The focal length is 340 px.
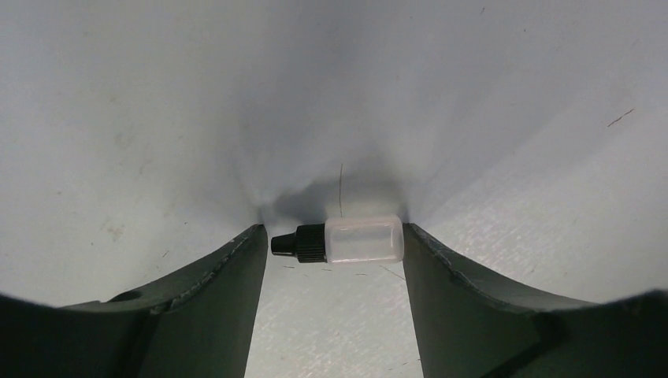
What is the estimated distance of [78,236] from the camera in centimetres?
15.5

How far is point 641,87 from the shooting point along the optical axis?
4.95 inches

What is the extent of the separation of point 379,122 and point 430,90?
0.87 inches

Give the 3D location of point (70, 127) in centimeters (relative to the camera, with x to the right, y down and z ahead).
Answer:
(-10.4, -2.4, 13.1)

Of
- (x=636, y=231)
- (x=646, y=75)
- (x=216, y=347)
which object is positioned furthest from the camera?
(x=636, y=231)

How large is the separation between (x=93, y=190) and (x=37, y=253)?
50 mm

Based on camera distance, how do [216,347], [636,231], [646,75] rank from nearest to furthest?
[216,347] < [646,75] < [636,231]

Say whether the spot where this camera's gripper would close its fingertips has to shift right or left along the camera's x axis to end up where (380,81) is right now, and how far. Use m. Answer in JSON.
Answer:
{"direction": "right", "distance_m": 0.018}

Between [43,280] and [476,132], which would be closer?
[476,132]

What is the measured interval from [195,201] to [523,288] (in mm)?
126

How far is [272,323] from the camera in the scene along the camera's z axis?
18.1 cm

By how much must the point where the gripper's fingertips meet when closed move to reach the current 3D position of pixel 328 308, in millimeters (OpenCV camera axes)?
(-2, 43, 27)

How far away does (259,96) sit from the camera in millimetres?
127

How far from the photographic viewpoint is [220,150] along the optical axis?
0.136 m

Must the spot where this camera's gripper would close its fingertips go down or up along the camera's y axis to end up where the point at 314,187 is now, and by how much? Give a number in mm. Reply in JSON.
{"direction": "up", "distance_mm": 20}

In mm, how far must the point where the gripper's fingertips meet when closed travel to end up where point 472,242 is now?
66

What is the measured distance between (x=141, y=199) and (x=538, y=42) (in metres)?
0.168

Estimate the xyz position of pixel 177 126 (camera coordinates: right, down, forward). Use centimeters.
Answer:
(-6.2, -2.5, 13.1)

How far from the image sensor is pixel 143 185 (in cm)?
14.3

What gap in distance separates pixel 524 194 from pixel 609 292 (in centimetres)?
8.2

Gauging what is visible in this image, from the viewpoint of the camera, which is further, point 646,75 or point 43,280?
point 43,280

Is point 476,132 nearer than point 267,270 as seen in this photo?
Yes

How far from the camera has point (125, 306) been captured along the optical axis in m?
0.061

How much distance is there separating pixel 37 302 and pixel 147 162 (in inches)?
4.55

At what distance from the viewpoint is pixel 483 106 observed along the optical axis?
0.129m

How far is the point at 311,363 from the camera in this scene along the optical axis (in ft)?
0.642

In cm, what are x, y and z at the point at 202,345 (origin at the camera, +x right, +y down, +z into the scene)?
(-3.1, 3.6, 7.9)
